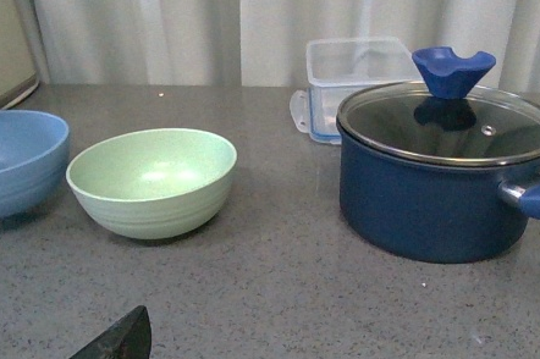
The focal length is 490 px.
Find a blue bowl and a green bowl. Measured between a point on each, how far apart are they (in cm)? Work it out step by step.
Blue bowl: at (25, 174), depth ≈ 35.7 cm
Green bowl: at (149, 183), depth ≈ 44.4 cm
Gap across the image ≈ 6.6 cm
Depth gap = 44.4 - 35.7 = 8.7 cm
Total distance = sqrt(gap across the image^2 + depth gap^2) = sqrt(6.6^2 + 8.7^2) = 10.9 cm
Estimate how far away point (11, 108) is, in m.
0.68
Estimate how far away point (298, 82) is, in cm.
75.2
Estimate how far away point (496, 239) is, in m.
0.36
